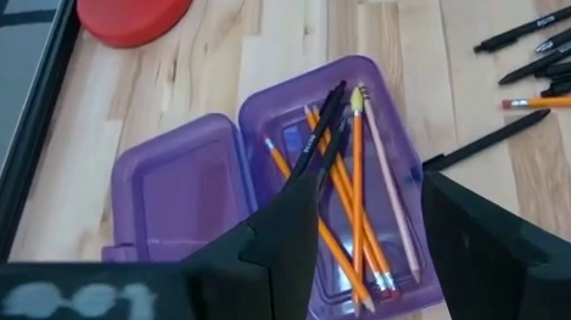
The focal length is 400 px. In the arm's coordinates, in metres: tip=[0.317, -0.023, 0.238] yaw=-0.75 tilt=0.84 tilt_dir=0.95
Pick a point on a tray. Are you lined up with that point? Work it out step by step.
Tray: at (335, 205)
Going straight down, the gripper lands at: (395, 280)
Error right in the image ≈ -0.049 m
Error up in the image ≈ 0.065 m
Image right, in the arm's axes = (cos(yaw), sin(yaw)) = (cos(-0.75), sin(-0.75)) = (0.732, -0.682)
Image up, in the arm's axes = (-sin(yaw), cos(yaw)) = (0.682, 0.732)
Move = error right × image right + error up × image up = -0.049 × (0.732, -0.682) + 0.065 × (0.682, 0.732) = (0.008, 0.081) m
Target = tip + move = (0.317, -0.023) + (0.008, 0.081) = (0.325, 0.058) m
Distance to move = √(0.008² + 0.081²) = 0.081 m
Lined up (within 0.02 m)? 0.081 ≥ 0.02, so no
